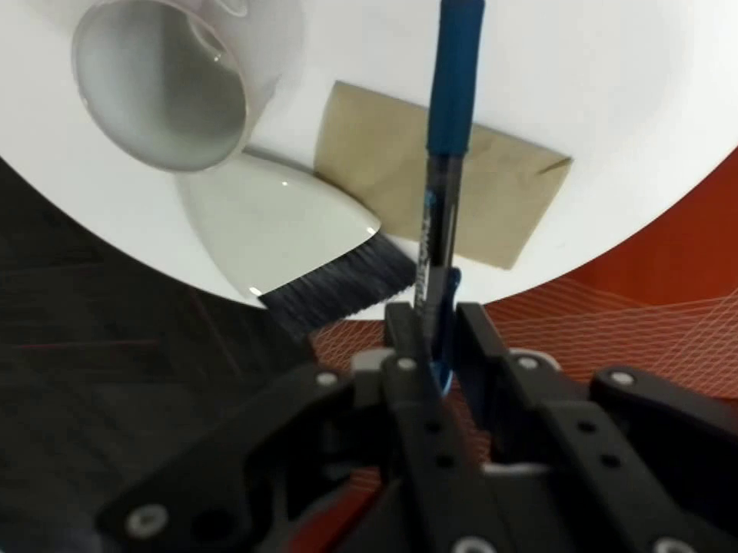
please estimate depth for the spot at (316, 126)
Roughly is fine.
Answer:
Around 39 centimeters.
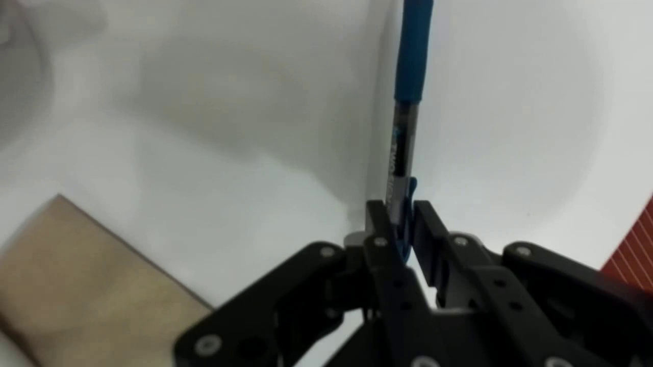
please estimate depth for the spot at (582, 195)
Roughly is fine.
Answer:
Around 20 centimeters.
